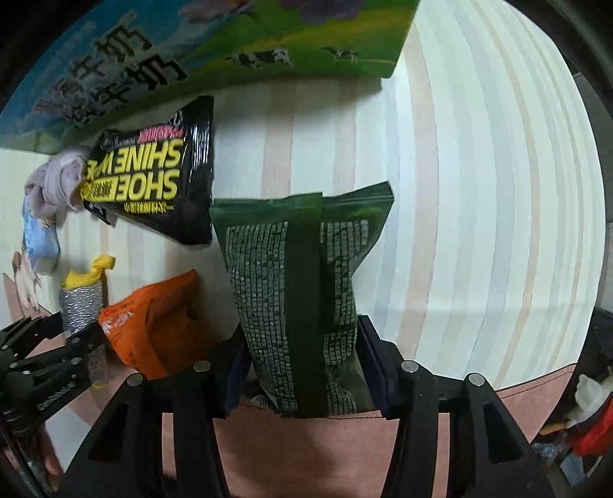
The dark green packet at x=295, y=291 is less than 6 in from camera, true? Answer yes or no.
Yes

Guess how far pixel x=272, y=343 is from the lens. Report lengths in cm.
8 cm

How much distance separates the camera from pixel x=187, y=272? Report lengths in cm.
12 cm

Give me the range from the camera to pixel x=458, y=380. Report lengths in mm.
64 mm

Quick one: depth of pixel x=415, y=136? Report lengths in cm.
10 cm

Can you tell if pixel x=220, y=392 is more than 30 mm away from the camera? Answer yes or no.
Yes

